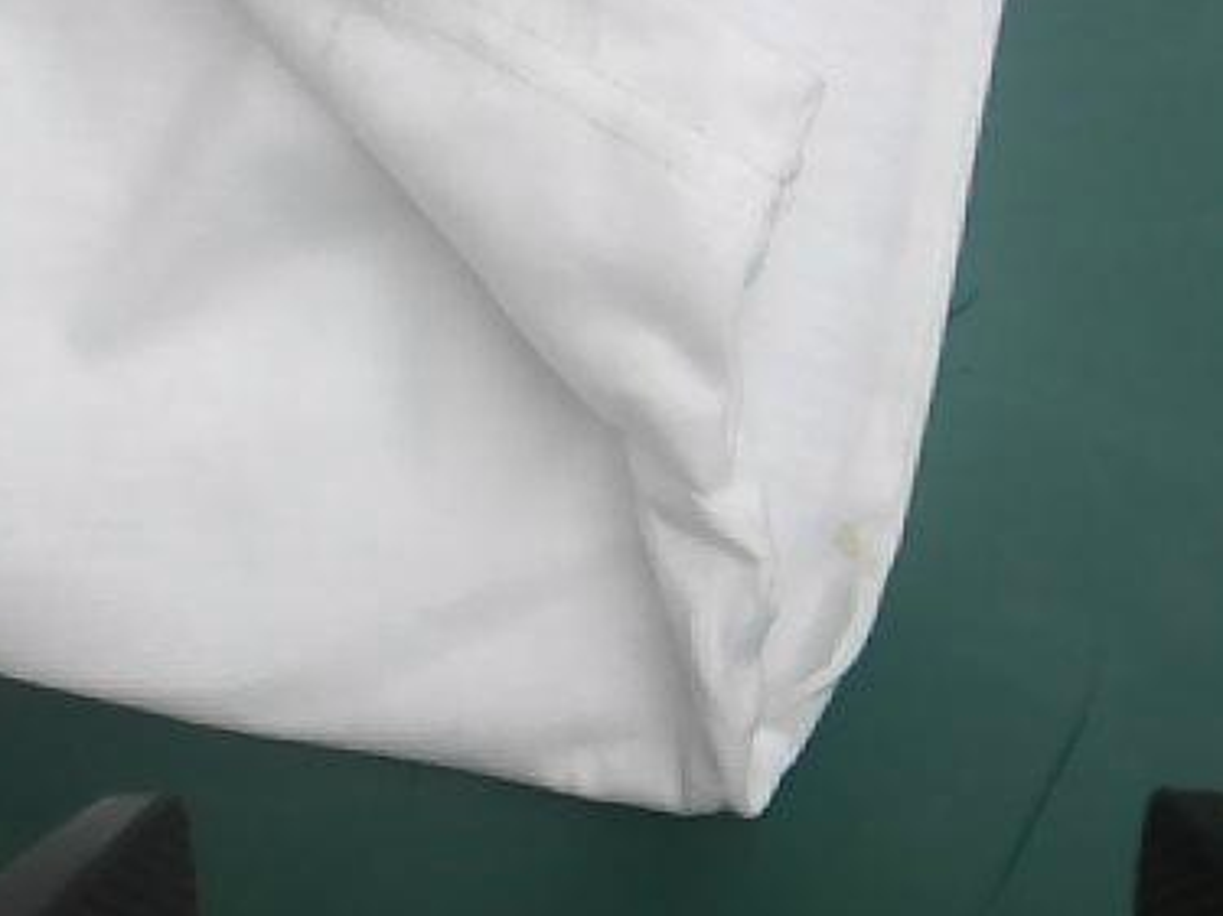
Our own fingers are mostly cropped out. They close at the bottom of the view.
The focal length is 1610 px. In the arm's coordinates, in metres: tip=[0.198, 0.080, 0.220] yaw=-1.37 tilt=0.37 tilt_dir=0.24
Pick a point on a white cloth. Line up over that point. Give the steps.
White cloth: pixel (308, 259)
Where the gripper would land: (652, 691)
Gap right in the image ≈ -0.057 m
Gap up in the image ≈ 0.069 m
Image right, in the arm's axes = (cos(yaw), sin(yaw)) = (cos(-1.37), sin(-1.37)) = (0.199, -0.980)
Image up, in the arm's axes = (-sin(yaw), cos(yaw)) = (0.980, 0.199)
Move = gap right × image right + gap up × image up = -0.057 × (0.199, -0.980) + 0.069 × (0.980, 0.199) = (0.056, 0.070) m
Goal = tip + move = (0.198, 0.080) + (0.056, 0.070) = (0.254, 0.150) m
Distance to move = √(0.056² + 0.070²) = 0.090 m
Lined up before the move (within 0.02 m)? 0.090 ≥ 0.02, so no
